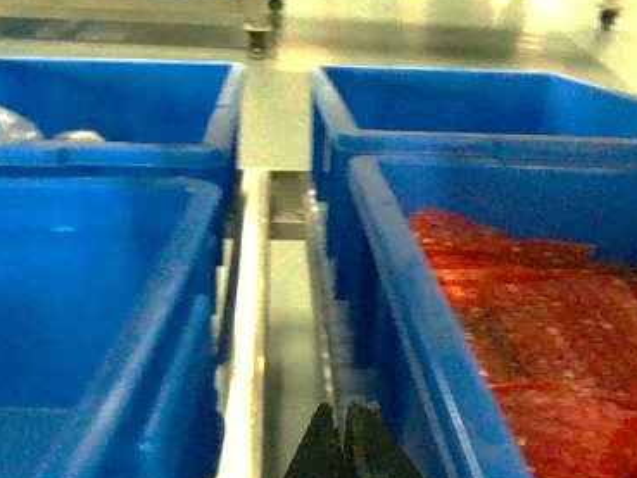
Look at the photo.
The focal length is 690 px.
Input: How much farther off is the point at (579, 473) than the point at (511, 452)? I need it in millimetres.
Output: 94 mm.
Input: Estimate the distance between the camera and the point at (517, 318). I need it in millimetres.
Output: 414 mm.
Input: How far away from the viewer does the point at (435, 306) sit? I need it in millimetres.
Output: 280 mm.
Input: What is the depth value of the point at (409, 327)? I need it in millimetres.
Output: 273 mm.
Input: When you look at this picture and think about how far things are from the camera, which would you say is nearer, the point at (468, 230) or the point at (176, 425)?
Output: The point at (176, 425).
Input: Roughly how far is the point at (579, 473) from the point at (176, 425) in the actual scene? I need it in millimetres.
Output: 171 mm.
